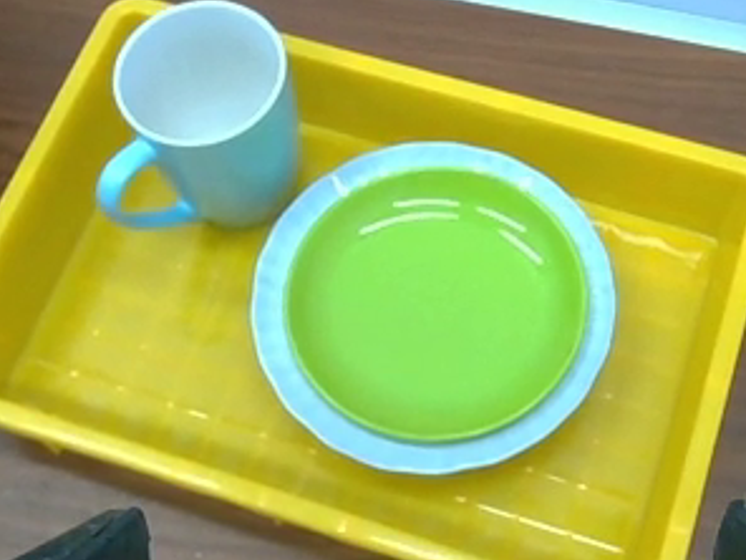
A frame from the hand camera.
### Would the teal mug at 202,84 appear on the left or right if this photo were shown mirrored?
right

### A hand reaching in from which edge of the photo is less likely to knock the teal mug at 202,84, left or right?
right

